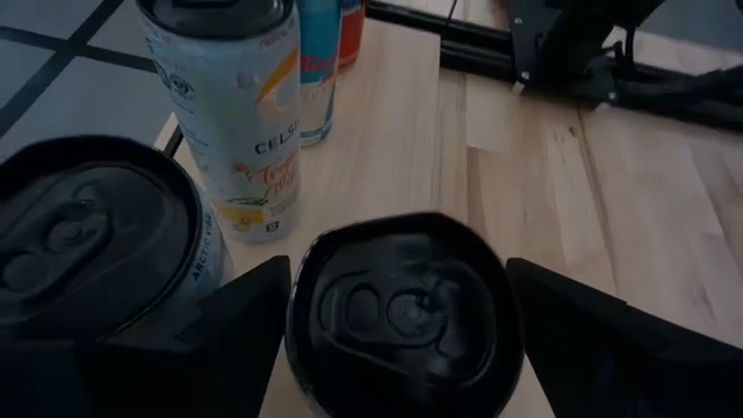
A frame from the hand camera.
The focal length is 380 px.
**Would moving the dark-topped can at [81, 233] rightward in the camera view bring it horizontally closer to the dark-topped canned beverage at [401, 314]?
[A] yes
[B] no**
A

**Ranked by vertical place in the image, with rank 1 nearest the top edge, which of the dark-topped can at [81, 233] or the dark-topped canned beverage at [401, 314] has the lower-numbered rank?
[A] the dark-topped can
[B] the dark-topped canned beverage**
A

**If the dark-topped can at [81, 233] and the dark-topped canned beverage at [401, 314] were packed into a tray keeping their left-to-right order from the photo, which end would the dark-topped can at [81, 233] go in, left or right?
[A] right
[B] left**
B

